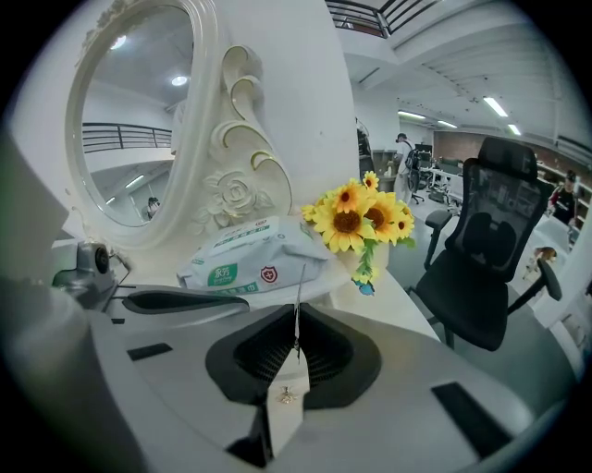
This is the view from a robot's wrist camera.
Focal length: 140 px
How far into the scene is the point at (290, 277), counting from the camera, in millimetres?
From where the picture was taken, the point at (290, 277) is about 148 millimetres away.
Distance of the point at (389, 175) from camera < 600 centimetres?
Yes
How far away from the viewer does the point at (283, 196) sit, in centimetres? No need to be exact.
The point at (283, 196) appears at a camera distance of 22 centimetres.
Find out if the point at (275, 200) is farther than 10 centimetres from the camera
Yes
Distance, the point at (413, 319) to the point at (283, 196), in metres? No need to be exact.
distance from the point at (413, 319) to the point at (283, 196) is roughly 0.29 metres
